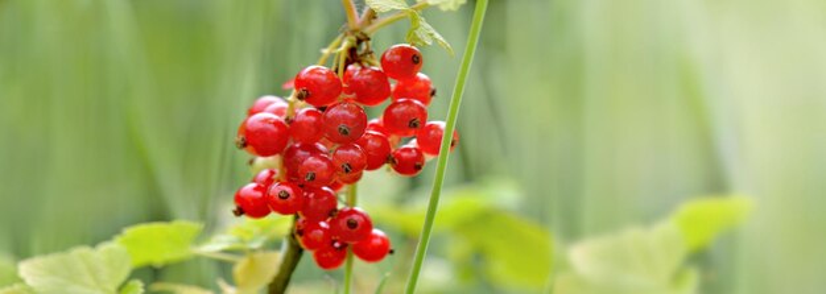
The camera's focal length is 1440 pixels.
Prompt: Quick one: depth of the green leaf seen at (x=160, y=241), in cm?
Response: 32.7

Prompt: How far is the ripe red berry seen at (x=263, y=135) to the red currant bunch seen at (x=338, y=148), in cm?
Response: 1.6

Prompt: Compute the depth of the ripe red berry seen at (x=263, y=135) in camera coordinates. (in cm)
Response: 29.0

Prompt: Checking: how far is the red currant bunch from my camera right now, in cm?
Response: 28.7

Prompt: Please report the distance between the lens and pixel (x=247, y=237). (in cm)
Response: 32.1

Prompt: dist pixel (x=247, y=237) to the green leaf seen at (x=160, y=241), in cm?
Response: 2.1

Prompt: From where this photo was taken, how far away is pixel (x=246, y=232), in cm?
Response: 32.1

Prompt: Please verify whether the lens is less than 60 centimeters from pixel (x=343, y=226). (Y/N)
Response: Y

